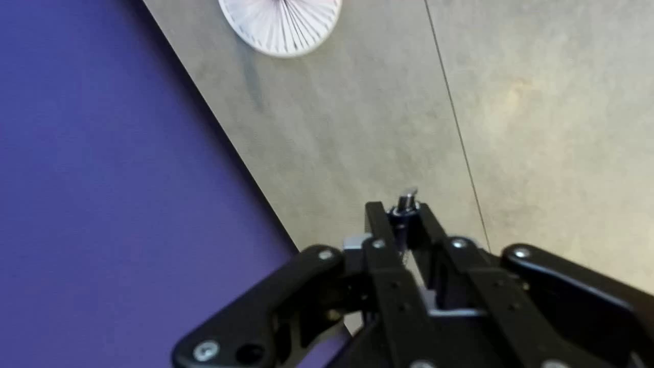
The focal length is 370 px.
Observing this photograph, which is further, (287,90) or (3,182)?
(287,90)

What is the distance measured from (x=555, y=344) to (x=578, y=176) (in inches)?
15.10

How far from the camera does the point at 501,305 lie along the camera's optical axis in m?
0.090

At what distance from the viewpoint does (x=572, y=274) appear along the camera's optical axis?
0.108 m

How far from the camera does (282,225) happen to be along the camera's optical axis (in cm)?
47.5

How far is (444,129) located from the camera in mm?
370

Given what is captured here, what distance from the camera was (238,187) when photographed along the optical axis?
1.397 ft

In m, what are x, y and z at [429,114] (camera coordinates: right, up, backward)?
(0.097, 0.069, -0.363)

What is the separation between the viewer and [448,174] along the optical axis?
0.398 meters

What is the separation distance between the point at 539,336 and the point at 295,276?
6.2cm

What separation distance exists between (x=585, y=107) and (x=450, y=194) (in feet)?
0.486

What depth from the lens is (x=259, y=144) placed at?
394mm

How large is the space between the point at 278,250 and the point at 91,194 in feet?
0.710

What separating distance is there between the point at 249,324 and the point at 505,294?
6.4 cm

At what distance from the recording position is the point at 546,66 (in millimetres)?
332

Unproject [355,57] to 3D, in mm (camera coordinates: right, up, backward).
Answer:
(24, 116, -339)

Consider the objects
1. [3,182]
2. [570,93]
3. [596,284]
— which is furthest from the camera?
[570,93]

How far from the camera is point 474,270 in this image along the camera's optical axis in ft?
0.340

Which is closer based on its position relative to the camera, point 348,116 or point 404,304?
point 404,304

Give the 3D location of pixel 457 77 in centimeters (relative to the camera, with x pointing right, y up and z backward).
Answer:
(11.7, 9.9, -34.2)

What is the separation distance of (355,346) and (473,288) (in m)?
0.035

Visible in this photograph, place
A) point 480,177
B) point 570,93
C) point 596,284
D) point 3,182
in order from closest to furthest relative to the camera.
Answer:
point 596,284
point 3,182
point 570,93
point 480,177

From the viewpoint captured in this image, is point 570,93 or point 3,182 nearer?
point 3,182
